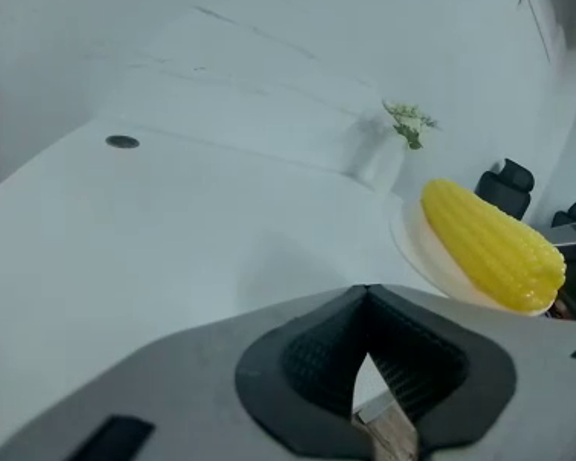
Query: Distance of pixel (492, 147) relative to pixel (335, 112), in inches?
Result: 49.1 inches
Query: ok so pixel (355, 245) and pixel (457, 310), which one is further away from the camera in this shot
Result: Pixel (355, 245)
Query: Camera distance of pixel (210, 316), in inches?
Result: 8.6 inches
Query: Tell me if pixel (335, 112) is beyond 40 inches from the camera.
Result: No
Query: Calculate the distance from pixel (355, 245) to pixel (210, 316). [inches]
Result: 10.3 inches
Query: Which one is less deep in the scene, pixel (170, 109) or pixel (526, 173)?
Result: Pixel (170, 109)
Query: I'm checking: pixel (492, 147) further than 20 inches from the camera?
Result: Yes
